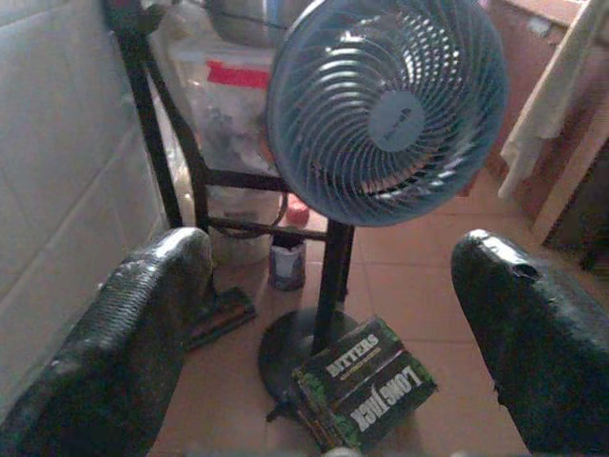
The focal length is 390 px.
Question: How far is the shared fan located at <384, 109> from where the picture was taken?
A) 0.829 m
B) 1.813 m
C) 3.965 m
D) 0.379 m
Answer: D)

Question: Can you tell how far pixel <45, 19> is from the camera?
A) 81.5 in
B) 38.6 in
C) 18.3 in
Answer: C)

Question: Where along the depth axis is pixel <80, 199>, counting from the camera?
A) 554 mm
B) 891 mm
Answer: A)

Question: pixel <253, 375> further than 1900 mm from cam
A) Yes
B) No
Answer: B)

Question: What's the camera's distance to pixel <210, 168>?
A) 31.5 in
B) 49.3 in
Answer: A)

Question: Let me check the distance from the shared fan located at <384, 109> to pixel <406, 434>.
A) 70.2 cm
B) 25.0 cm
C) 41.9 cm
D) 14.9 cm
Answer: A)

